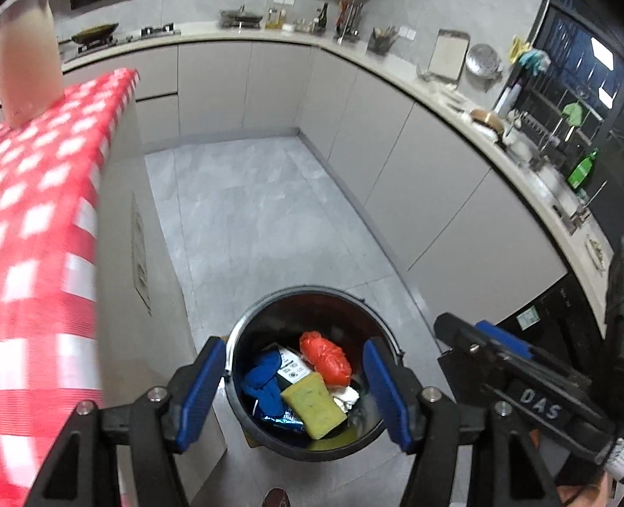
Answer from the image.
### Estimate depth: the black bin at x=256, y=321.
It's about 0.385 m away.

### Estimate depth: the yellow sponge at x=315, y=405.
It's about 0.399 m away.

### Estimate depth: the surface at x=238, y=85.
It's about 1.403 m away.

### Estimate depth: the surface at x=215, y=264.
It's about 1.147 m away.

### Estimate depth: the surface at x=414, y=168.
It's about 1.073 m away.

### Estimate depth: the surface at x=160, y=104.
It's about 1.260 m away.

